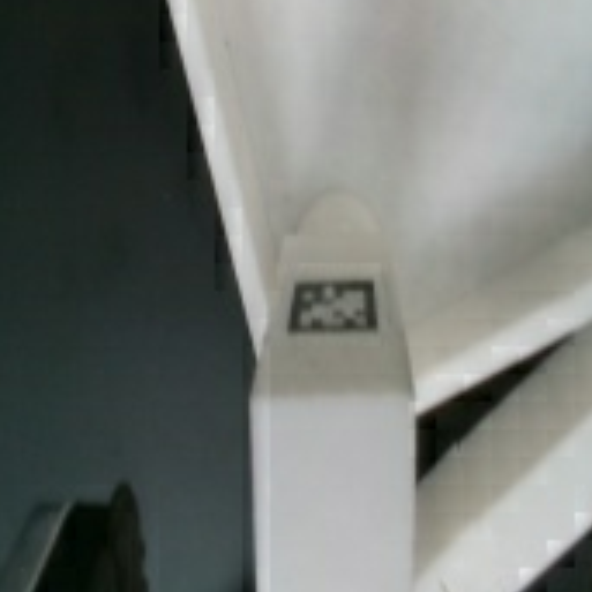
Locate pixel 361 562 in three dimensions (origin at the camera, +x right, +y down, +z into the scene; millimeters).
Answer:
(12, 28, 101)

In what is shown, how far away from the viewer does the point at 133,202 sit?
19.4 cm

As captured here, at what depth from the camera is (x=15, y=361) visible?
209 mm

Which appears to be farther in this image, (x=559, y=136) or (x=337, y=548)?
(x=559, y=136)

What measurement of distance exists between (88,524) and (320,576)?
0.138ft

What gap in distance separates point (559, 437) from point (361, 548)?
0.098 metres

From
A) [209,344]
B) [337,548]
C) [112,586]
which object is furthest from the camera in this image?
[209,344]

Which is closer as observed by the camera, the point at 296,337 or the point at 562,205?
the point at 296,337

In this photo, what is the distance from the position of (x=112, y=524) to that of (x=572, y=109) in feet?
0.519

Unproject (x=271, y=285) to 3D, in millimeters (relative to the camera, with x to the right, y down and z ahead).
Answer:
(-8, -2, 172)

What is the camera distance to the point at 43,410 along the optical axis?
212 mm

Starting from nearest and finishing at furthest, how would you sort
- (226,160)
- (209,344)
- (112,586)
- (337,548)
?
1. (112,586)
2. (337,548)
3. (226,160)
4. (209,344)

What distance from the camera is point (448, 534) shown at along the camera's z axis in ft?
0.596

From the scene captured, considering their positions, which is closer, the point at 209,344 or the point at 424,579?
the point at 424,579

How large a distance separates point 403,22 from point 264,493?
0.108 metres

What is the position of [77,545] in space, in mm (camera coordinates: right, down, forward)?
(-29, 19, 77)

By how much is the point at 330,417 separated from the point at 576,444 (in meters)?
0.107

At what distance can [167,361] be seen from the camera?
0.670 feet

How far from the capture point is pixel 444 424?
7.87 inches

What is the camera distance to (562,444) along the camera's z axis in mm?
167

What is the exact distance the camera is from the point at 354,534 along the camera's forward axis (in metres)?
0.101

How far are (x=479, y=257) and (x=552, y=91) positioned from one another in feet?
0.126

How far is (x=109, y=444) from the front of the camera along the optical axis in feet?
0.698
